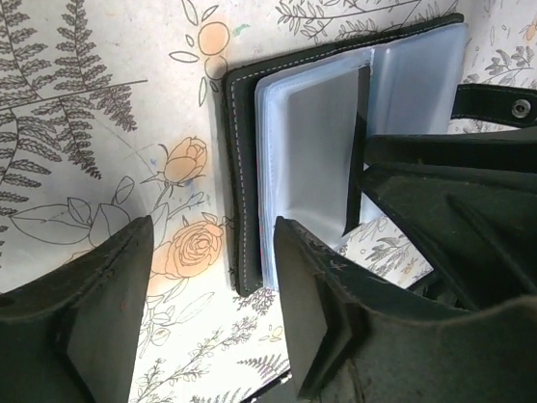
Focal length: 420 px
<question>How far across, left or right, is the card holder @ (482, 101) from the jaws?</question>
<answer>15.0 cm right</answer>
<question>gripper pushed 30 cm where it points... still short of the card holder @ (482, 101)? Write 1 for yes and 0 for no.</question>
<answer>0</answer>
